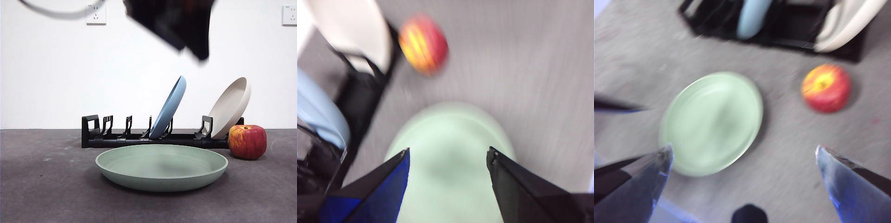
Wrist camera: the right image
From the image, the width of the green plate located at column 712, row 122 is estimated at 20.3 cm.
